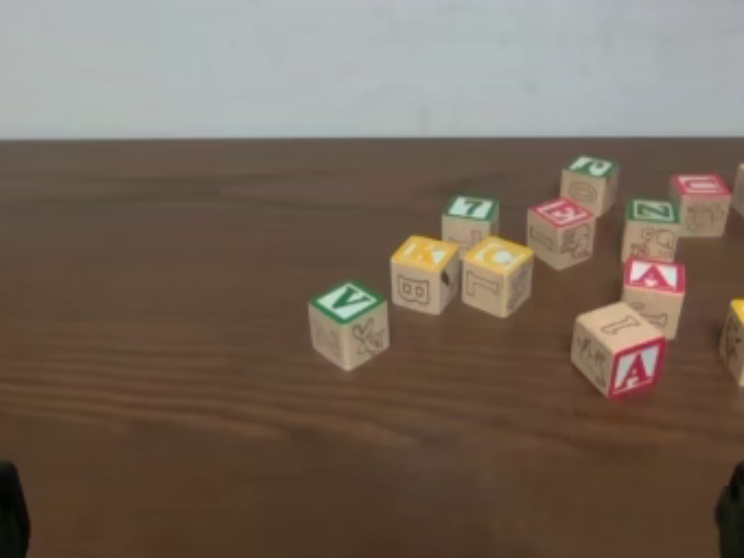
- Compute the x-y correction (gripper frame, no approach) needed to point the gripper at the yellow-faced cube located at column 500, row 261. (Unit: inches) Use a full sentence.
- To line the gripper up with the yellow-faced cube located at column 500, row 261 in its own frame, it should move 2.9 inches right and 4.1 inches down.
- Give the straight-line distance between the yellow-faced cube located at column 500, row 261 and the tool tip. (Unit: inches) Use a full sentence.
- The Euclidean distance from the gripper fingertips to the yellow-faced cube located at column 500, row 261 is 11.9 inches.
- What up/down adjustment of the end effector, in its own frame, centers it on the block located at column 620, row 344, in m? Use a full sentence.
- For the arm to point straight at the block located at column 620, row 344, its up/down shift in gripper coordinates is 0.108 metres down.
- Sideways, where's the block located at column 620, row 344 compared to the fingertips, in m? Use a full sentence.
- The left/right gap between the gripper fingers and the block located at column 620, row 344 measures 0.116 metres right.
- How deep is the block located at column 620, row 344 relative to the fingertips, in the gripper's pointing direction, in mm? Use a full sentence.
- For the fingertips to be even with the block located at column 620, row 344, the arm must advance 201 millimetres.
